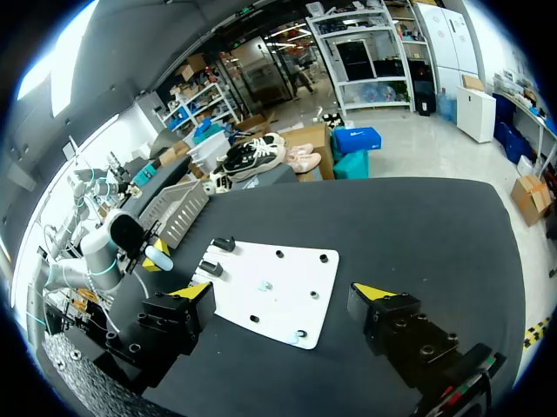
What is the distance between the board seen at (278, 287) and the point at (308, 349), measured point to point, in cm? A rough figure will do. Tell me briefly.
Answer:
Looks like 11 cm.
The point at (149, 274) farther than the board seen at (278, 287) by, in cm? A rough figure will do. Tell me briefly.
Answer:
That's about 19 cm.
How far does the point at (370, 162) lie from the point of view of this shot, in cm? A rough figure will do. Tell me briefly.
Answer:
The camera is 153 cm from the point at (370, 162).
Please compute the straight-line distance between the point at (149, 274) and the point at (177, 180). [cm] A rough figure will do. Tell me briefly.
Answer:
108 cm
Quick one: depth of the point at (308, 349), in cm? A rough figure will do. Tell me briefly.
Answer:
Looks like 20 cm.
I'd like the distance from the camera to the point at (321, 143). [cm] A rough figure will do. Tell me briefly.
Answer:
Close to 104 cm.
Find the distance between the point at (177, 180) and the camera. [cm] A rough figure will do. Tell me briefly.
Answer:
Looks like 132 cm.
